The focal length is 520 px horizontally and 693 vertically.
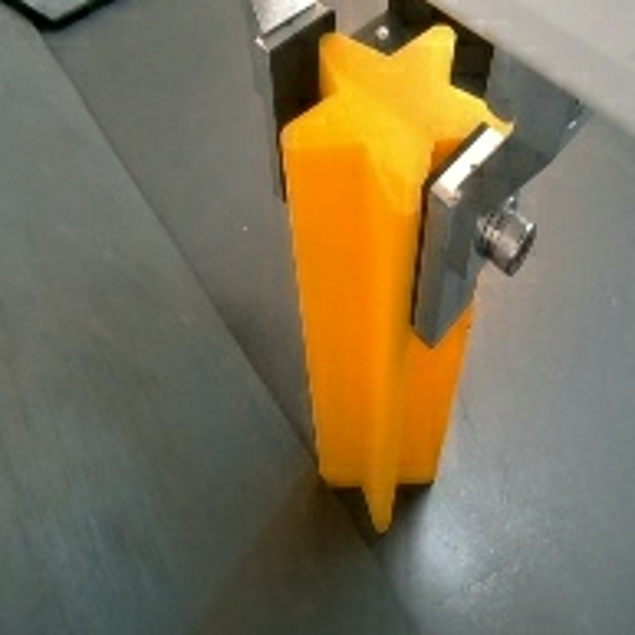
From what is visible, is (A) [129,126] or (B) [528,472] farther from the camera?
(A) [129,126]

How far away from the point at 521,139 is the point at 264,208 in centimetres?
24.0

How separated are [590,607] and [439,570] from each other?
6.4cm

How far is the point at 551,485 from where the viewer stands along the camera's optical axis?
0.759 ft

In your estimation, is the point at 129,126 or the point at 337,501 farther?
the point at 129,126

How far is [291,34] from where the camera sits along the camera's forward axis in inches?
5.19

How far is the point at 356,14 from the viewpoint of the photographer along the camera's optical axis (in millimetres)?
410

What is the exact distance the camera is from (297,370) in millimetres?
271

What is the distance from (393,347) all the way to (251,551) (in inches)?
3.13

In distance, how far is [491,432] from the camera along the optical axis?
0.246 metres

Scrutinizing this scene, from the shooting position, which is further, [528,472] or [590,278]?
[590,278]

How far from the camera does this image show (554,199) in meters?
0.310

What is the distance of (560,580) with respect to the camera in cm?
21.3

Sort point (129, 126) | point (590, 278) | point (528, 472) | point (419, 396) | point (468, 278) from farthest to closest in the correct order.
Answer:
point (129, 126)
point (590, 278)
point (528, 472)
point (419, 396)
point (468, 278)

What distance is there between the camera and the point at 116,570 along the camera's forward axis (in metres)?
0.149

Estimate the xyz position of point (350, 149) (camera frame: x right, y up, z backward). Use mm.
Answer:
(8, 29, -118)

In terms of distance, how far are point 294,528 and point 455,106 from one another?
13.2 cm

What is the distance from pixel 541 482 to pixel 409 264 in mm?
152

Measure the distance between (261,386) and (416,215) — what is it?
155mm

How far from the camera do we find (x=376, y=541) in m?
0.227

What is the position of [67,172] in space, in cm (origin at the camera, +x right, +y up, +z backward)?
(-13.7, 6.0, -28.9)

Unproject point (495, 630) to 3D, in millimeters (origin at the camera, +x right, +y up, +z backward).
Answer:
(74, -98, -207)

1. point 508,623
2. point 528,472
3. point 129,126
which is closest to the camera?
point 508,623
